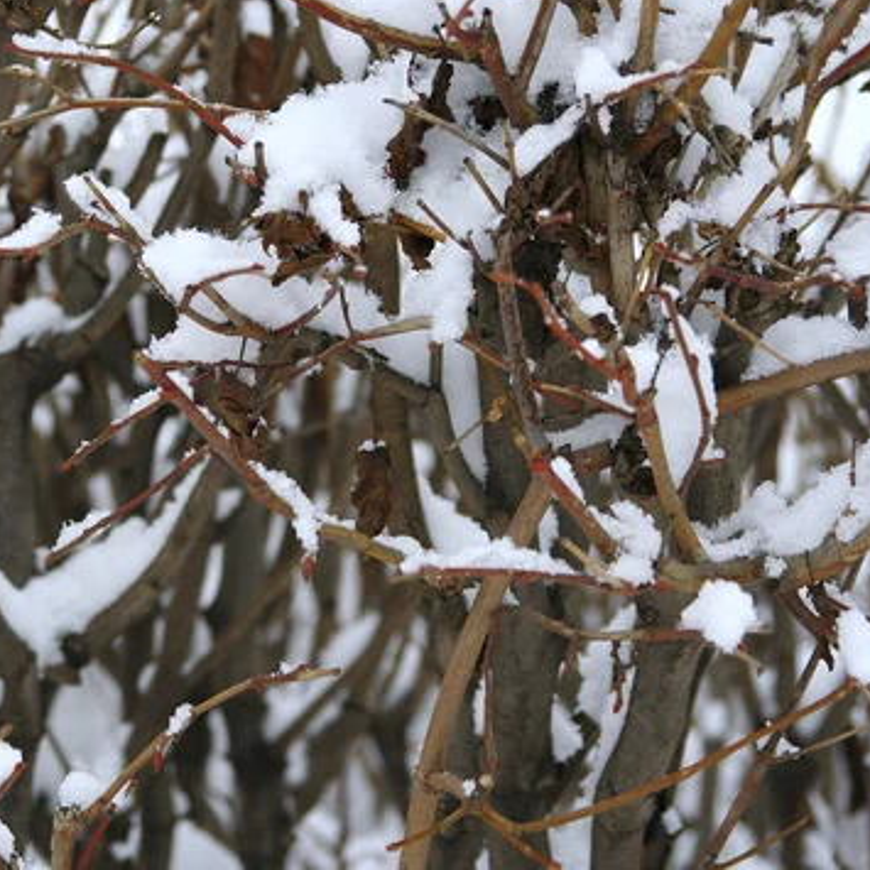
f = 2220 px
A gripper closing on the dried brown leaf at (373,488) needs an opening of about 0.8 inches.
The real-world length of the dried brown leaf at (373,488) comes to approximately 1.8 inches.
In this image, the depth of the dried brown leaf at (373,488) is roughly 43.8 inches.
